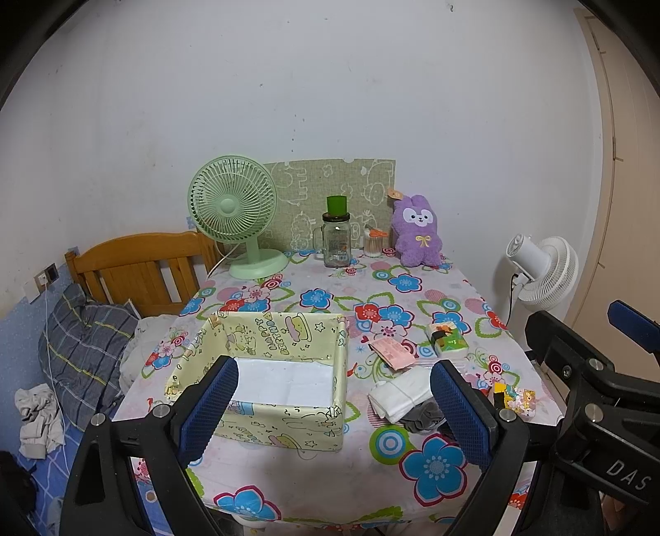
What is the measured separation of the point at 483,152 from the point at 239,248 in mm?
871

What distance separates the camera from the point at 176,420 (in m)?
0.065

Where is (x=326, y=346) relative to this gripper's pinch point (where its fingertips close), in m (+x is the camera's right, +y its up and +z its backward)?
(-0.009, -0.047, -0.223)

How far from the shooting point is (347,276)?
0.637 m

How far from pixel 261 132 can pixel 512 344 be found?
0.812 metres

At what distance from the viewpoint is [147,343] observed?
1.710 feet

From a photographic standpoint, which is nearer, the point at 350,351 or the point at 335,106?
the point at 350,351

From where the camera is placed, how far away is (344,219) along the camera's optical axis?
2.040ft

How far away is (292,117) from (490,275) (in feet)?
2.919

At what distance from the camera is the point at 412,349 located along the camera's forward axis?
15.81 inches

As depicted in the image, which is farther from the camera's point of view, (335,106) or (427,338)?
(335,106)

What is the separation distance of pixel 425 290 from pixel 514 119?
720 mm

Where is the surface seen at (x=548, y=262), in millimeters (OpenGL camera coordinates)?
(710, 84, -612)

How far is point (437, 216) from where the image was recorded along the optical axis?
0.750m

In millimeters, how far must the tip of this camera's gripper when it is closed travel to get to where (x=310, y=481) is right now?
202

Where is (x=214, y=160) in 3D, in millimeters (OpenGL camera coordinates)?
(-256, 277, -457)

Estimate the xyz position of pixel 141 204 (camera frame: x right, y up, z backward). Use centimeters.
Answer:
(-69.2, 30.3, -68.7)

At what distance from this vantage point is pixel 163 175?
64.9 cm

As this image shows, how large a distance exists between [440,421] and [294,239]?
66.5cm

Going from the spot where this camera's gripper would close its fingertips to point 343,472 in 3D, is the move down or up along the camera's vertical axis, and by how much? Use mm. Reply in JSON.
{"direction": "down", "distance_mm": 172}

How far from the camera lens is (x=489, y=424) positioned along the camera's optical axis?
0.204 ft

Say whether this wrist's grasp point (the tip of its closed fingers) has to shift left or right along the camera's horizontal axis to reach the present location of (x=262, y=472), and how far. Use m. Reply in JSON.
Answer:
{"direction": "left", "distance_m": 0.081}

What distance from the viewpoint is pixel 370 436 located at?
0.272 m

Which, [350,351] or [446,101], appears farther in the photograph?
[446,101]

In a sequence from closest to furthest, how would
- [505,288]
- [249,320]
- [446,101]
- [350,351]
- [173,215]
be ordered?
[249,320] → [350,351] → [446,101] → [173,215] → [505,288]

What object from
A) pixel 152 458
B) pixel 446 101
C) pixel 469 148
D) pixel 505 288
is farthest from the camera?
pixel 505 288

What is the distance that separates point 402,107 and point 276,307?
65.4cm
